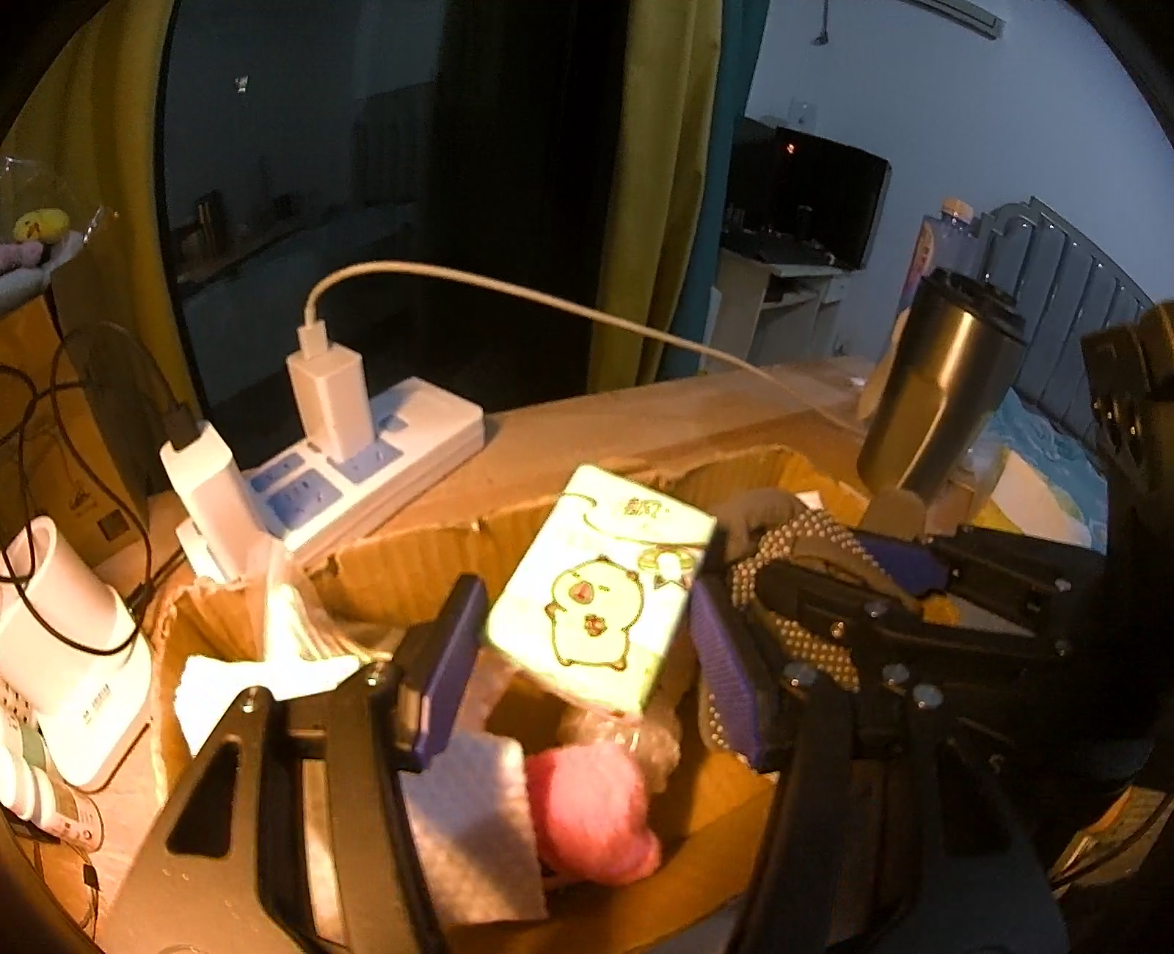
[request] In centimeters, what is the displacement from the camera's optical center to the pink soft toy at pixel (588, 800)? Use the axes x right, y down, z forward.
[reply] [0.1, 8.0, 8.9]
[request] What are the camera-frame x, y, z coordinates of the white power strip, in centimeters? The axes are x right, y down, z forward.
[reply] [-13.1, 1.5, 19.1]
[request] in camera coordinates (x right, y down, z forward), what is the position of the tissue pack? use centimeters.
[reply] [0.1, 3.4, 11.0]
